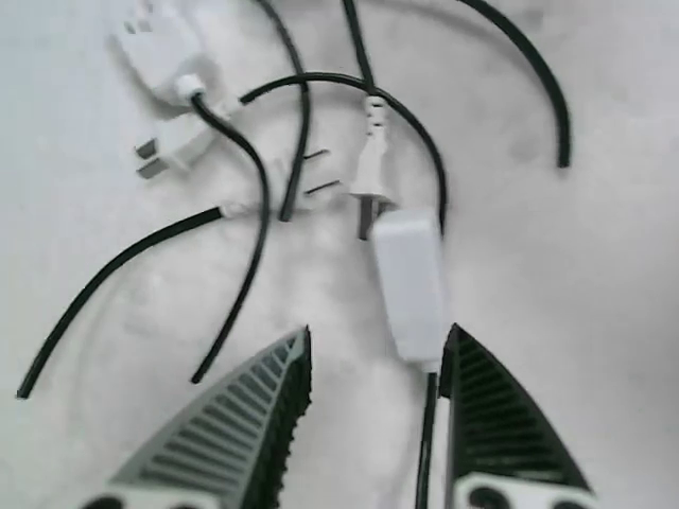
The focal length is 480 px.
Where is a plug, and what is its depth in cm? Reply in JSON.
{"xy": [159, 41], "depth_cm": 17.9}
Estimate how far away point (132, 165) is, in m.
0.192
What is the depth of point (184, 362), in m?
0.196
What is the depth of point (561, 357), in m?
0.166
